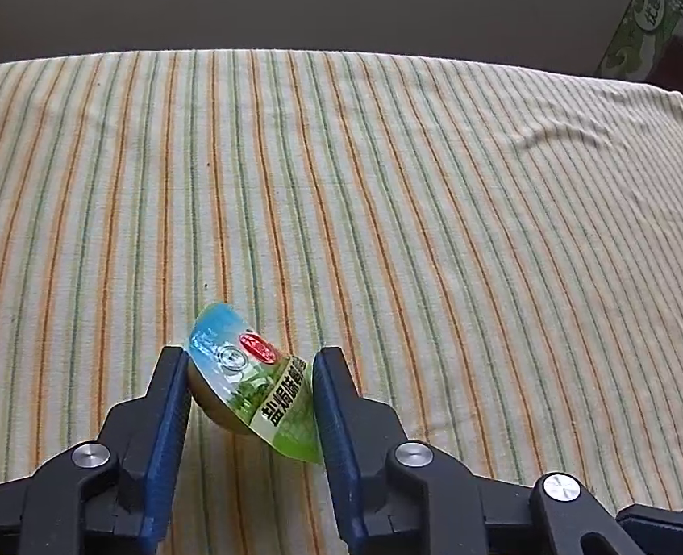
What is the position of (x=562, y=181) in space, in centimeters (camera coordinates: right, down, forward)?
(11.0, -4.4, 22.3)

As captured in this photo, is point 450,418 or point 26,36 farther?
point 26,36

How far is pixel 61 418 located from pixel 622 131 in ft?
1.058

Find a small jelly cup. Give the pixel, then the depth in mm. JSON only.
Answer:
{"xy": [254, 384], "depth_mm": 107}

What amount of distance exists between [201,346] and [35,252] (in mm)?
81

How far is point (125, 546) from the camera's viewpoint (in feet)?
0.209

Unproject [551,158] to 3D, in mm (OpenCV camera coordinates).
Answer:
(109, -57, 231)

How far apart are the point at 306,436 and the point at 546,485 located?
2.18 inches

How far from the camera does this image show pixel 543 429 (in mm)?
151

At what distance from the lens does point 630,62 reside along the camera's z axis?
2.459 feet

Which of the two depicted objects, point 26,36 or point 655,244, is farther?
point 26,36

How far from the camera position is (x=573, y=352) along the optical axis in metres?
0.171

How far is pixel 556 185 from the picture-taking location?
0.220m

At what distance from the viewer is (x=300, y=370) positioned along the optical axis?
0.386 feet

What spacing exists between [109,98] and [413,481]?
7.52 inches

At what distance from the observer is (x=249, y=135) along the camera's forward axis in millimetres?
191

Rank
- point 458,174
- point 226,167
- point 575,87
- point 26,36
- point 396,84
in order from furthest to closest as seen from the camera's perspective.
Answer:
point 26,36 → point 575,87 → point 396,84 → point 458,174 → point 226,167

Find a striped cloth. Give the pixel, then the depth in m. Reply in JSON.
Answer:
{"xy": [504, 263], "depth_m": 0.186}

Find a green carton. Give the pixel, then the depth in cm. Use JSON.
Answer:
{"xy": [645, 29], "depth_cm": 69.1}

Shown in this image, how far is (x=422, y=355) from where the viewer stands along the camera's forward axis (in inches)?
6.18
